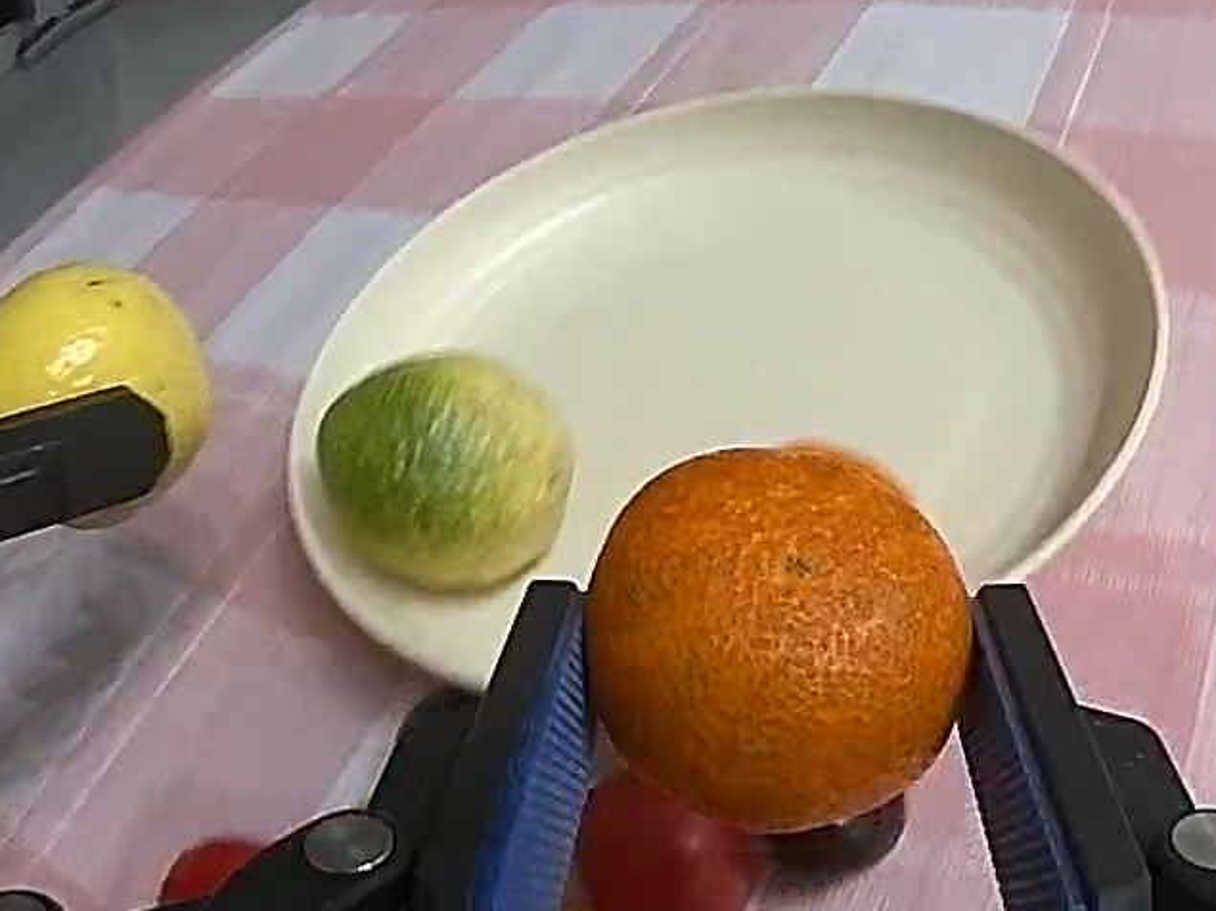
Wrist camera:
**Question:** In a depth image where larger numbers mean farther from the camera, which would have the larger value, the green lemon or the orange at x=780, y=642?
**Answer:** The green lemon.

**Question:** A vertical partition drawn in the image halfway between the orange at x=780, y=642 and the green lemon splits the picture in two. Which part holds the orange at x=780, y=642: right or left?
**Answer:** Right.

**Question:** If columns are counted from the image's left edge, is the green lemon's column number minus the orange at x=780, y=642's negative or positive?
**Answer:** Negative.

**Question:** Would the green lemon need a longer hook than the orange at x=780, y=642 to pull it in to the camera?
**Answer:** Yes.

**Question:** To centre the plate at x=818, y=240 by trimming the frame, which side should I trim, right or left?
**Answer:** Left.

